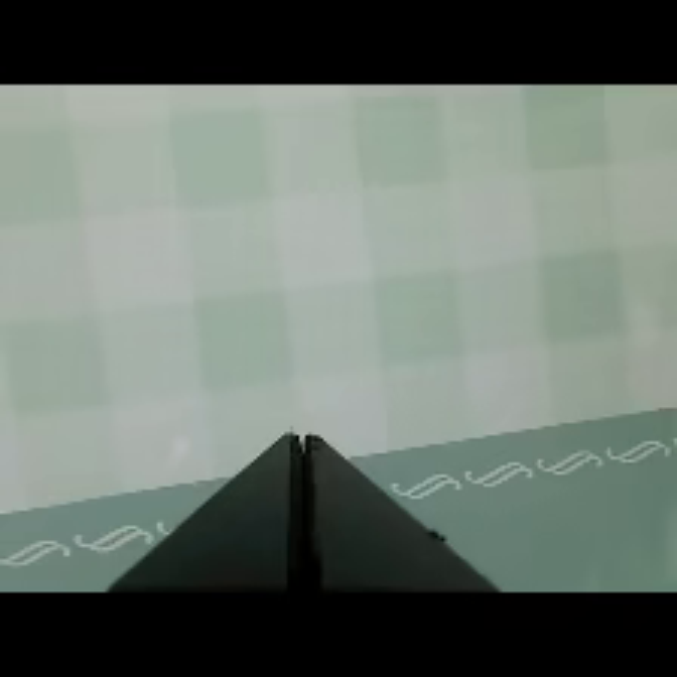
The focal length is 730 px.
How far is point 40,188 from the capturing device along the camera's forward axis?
29.3cm

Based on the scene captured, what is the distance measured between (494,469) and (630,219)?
130 mm

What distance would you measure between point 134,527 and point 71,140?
0.163 meters

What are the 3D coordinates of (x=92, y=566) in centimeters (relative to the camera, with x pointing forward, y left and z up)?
(30.7, 9.4, -9.2)

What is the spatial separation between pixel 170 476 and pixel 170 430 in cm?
2.0

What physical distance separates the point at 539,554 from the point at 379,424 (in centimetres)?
9.9

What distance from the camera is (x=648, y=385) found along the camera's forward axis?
1.114 ft

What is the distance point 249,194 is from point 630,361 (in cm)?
19.0

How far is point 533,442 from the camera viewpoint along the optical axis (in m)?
0.333

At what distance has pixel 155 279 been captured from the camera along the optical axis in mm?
302

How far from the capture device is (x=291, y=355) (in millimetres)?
313

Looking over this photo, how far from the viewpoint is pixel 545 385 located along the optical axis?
1.088 feet

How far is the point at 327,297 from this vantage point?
1.028ft

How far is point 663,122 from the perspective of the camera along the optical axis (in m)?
0.329

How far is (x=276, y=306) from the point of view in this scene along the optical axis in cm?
31.0

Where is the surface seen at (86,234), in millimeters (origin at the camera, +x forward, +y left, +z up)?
(297, 94, 48)

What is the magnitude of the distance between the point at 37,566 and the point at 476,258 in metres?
0.230

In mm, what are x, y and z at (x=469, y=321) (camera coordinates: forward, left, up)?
(324, -69, 13)
